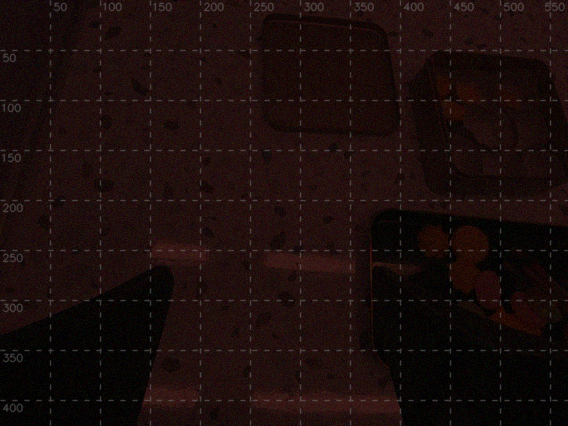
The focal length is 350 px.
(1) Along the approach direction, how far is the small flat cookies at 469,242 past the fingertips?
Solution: 17.6 centimetres.
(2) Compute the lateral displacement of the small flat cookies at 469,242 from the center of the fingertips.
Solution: 23.1 centimetres right.
